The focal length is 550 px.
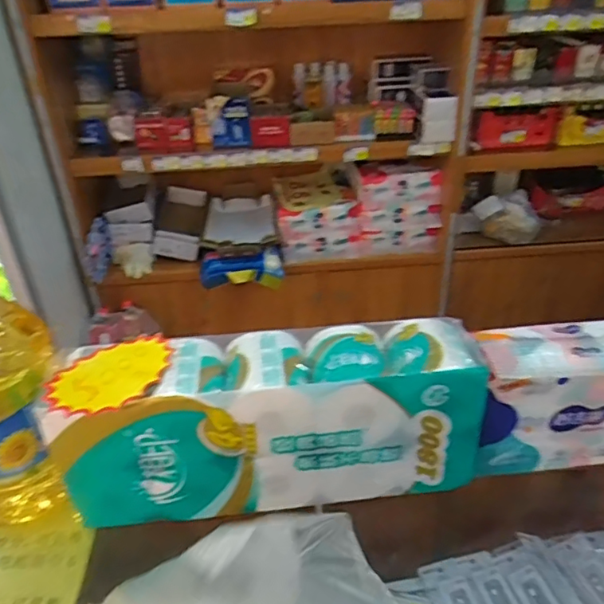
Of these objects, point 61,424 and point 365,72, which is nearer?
point 61,424

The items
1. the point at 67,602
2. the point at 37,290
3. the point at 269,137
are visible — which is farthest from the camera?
the point at 269,137

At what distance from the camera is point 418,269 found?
1938 mm

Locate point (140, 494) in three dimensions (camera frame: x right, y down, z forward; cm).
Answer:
(-19.8, 23.6, 67.1)

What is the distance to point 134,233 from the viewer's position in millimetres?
1788

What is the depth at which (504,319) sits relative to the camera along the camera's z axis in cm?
216.6

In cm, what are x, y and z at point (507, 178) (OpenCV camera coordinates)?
(76.5, -46.0, 203.3)

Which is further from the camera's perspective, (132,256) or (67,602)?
(132,256)

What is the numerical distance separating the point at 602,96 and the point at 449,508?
1.47 m

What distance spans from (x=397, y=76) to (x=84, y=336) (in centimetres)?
126.5

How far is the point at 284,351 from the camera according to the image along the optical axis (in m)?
0.67

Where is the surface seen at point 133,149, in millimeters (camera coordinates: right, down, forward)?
(-525, -475, 1706)

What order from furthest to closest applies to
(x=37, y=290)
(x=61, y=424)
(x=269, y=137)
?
(x=269, y=137)
(x=37, y=290)
(x=61, y=424)

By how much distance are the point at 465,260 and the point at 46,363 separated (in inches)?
62.39

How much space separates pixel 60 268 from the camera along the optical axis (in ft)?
5.25

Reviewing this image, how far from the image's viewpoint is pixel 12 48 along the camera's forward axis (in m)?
1.35

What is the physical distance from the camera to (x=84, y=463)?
2.086 ft

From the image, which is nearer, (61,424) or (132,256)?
(61,424)

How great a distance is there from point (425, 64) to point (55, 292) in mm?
1284

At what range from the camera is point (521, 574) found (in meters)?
0.78

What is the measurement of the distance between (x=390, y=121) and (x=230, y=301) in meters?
0.79

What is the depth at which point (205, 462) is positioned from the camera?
66.1 cm

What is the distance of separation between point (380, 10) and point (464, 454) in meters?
1.25
